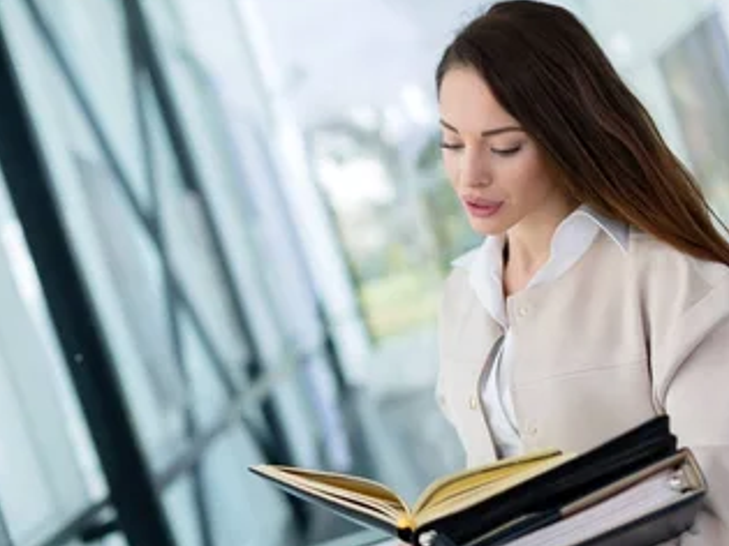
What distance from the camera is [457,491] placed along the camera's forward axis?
140 cm

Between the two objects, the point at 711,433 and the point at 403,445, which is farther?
the point at 403,445

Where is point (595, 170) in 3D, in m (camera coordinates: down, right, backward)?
(-0.12, 0.27, -1.63)

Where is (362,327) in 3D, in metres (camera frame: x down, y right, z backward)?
(0.10, 0.00, -2.49)

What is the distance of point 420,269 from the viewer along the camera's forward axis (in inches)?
97.4

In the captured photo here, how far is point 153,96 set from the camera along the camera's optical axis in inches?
98.2

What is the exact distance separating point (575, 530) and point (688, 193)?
0.49 metres

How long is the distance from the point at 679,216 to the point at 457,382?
38cm

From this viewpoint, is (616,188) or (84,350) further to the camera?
(84,350)

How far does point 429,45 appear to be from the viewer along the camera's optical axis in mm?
2464

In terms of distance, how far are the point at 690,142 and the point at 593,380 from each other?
2.91ft

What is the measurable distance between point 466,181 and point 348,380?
3.00 feet

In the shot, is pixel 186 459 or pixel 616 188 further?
pixel 186 459

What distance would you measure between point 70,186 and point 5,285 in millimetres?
219

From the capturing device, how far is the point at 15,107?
2455mm

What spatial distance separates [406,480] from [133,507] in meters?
0.51

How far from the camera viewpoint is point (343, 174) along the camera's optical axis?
2.48 metres

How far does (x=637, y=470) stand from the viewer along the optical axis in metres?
1.35

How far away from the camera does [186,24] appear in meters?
2.46

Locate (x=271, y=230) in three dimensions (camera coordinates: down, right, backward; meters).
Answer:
(-0.08, -0.17, -2.48)

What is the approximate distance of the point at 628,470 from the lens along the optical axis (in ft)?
4.44
